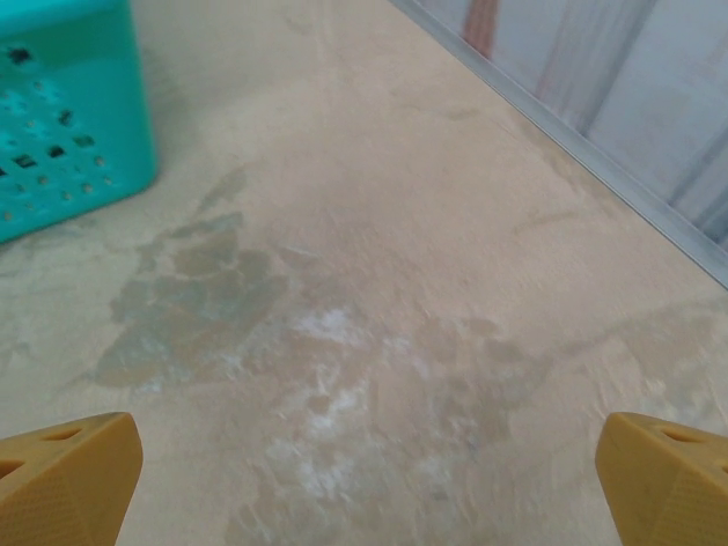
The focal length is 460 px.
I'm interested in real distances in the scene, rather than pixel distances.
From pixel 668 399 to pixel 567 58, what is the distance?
0.23 metres

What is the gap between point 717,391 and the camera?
0.560 ft

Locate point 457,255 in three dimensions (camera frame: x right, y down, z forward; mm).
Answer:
(42, -8, 203)

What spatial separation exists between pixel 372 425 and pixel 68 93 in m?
0.15

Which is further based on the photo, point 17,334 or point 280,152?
point 280,152

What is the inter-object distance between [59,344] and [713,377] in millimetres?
255

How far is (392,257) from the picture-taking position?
0.662 feet

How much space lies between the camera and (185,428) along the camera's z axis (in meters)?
0.16

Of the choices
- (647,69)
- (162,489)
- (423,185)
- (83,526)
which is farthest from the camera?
(647,69)

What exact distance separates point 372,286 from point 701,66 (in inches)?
8.12

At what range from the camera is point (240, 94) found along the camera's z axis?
0.26 metres

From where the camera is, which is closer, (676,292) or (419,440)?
(419,440)

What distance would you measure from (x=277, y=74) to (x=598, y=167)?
0.614 ft

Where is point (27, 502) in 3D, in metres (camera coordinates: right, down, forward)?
(-0.049, 0.034, 0.066)

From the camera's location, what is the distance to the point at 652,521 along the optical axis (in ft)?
0.26

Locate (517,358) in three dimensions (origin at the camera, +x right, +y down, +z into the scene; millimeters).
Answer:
(60, 33, 177)

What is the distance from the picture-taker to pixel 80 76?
0.15m

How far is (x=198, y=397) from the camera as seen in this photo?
0.551 ft

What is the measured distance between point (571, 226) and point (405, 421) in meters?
0.12

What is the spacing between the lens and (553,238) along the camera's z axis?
0.682ft

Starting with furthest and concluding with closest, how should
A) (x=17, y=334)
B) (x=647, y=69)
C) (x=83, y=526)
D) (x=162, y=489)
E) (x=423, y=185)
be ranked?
1. (x=647, y=69)
2. (x=423, y=185)
3. (x=17, y=334)
4. (x=162, y=489)
5. (x=83, y=526)

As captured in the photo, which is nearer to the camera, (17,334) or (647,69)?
(17,334)

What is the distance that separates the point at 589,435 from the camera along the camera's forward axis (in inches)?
6.38
